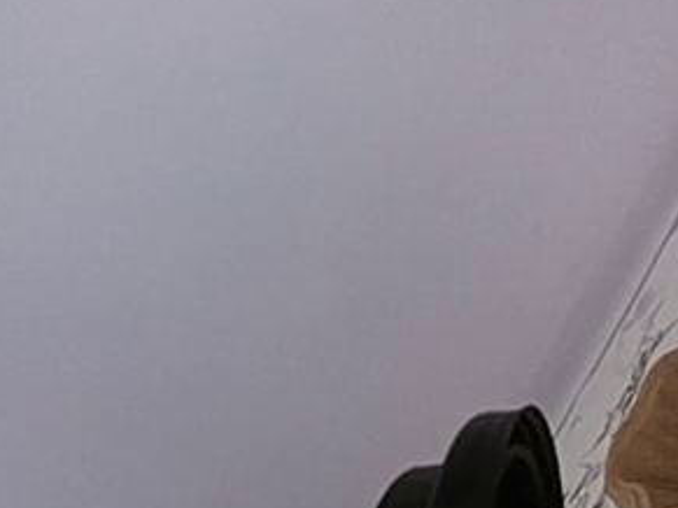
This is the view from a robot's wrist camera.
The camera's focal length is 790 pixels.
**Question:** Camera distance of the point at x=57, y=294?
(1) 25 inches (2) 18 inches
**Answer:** 1

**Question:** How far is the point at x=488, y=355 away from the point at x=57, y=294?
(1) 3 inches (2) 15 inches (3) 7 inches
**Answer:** 2

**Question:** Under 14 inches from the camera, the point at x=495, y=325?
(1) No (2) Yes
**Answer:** 1

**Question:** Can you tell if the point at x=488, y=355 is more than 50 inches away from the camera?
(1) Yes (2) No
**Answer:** 2

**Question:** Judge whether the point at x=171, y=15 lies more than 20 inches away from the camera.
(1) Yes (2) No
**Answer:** 1

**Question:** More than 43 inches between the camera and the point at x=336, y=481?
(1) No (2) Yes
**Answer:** 1

